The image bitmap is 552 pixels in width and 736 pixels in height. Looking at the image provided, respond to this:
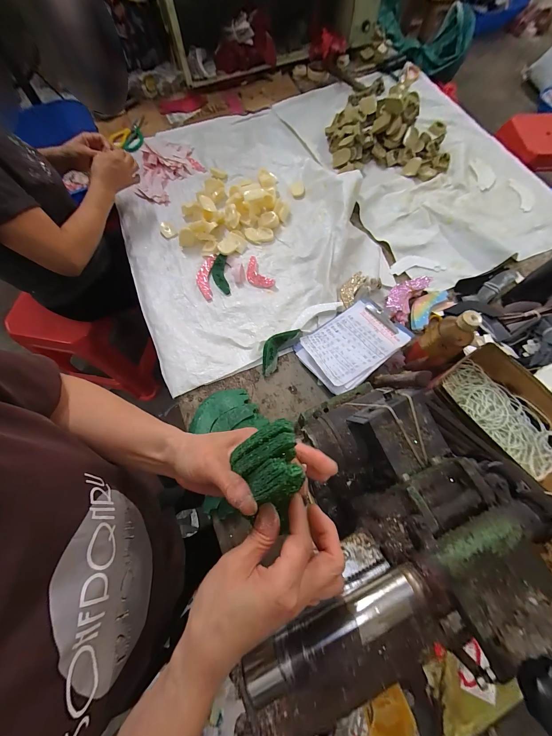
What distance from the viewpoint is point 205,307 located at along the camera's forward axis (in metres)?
0.67

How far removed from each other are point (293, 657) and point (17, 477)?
0.26 meters

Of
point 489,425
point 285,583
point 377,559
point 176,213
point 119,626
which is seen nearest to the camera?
point 285,583

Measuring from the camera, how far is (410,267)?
0.71 m

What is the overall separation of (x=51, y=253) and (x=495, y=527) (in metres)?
0.87

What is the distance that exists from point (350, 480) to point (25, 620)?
0.40 m

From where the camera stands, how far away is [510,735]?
921mm

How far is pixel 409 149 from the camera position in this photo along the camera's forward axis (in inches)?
33.59

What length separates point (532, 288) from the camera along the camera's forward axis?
1.985ft

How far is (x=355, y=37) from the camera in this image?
109.5 centimetres

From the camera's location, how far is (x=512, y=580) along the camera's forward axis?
28.9 centimetres

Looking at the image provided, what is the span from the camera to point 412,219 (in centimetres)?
77.6

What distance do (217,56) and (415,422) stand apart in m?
1.28

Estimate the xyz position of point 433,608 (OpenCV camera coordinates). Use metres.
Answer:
(0.156, 0.239, 0.273)

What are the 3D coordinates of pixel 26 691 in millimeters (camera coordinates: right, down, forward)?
(-135, 175, 148)

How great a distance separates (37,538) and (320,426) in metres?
0.33

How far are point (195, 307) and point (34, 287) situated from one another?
41.3cm

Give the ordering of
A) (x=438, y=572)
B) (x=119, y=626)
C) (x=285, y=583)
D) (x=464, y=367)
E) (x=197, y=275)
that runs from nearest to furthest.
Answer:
(x=285, y=583)
(x=119, y=626)
(x=438, y=572)
(x=464, y=367)
(x=197, y=275)

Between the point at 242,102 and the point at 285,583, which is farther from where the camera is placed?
the point at 242,102

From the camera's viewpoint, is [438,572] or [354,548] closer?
[438,572]

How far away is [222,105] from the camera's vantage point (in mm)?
961

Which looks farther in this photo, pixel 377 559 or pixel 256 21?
pixel 256 21

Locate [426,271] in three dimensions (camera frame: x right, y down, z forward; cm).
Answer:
(38.8, -25.0, 70.9)
